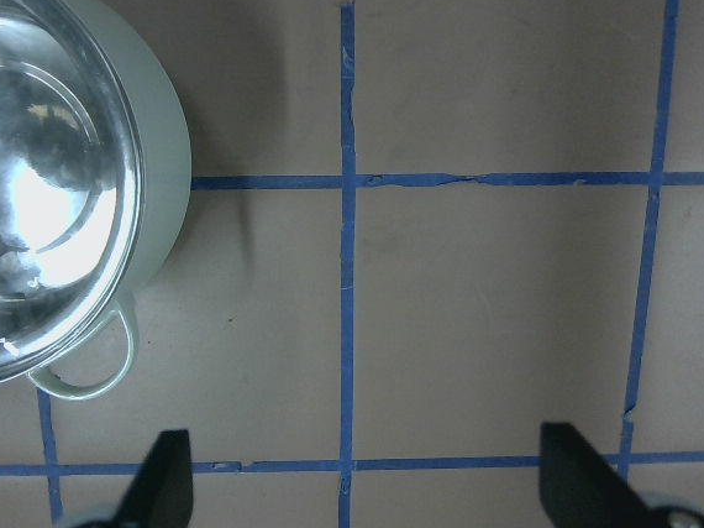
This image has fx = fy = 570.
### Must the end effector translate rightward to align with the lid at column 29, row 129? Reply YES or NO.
NO

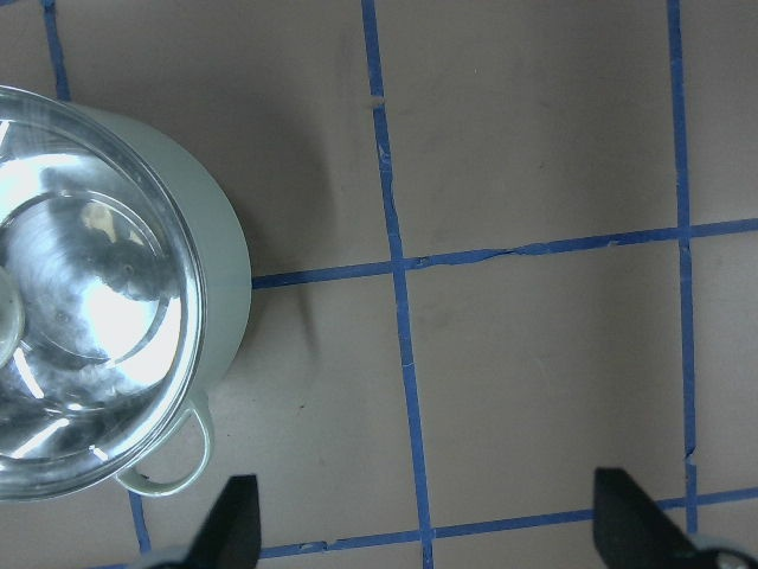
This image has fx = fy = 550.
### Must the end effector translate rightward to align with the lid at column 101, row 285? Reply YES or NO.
NO

